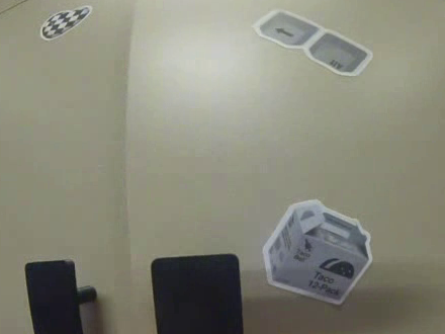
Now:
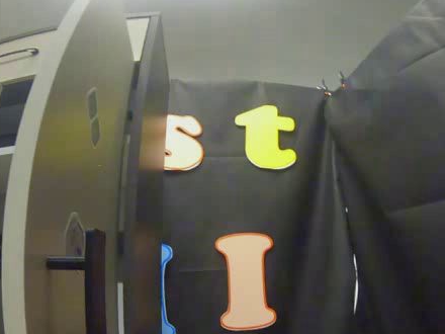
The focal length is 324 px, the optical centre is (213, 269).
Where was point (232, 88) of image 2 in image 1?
hidden
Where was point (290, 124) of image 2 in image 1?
hidden
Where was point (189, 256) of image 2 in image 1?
hidden
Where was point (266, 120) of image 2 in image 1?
hidden
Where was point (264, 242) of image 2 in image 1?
hidden
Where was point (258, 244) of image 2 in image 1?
hidden
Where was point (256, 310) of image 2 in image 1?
hidden
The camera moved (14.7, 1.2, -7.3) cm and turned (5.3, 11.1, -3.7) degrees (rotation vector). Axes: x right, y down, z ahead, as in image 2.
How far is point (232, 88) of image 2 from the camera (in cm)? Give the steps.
In image 1: hidden, so can't triangulate
Depth ≈ 98.2 cm
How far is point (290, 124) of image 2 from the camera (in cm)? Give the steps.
In image 1: hidden, so can't triangulate
Depth ≈ 97.7 cm
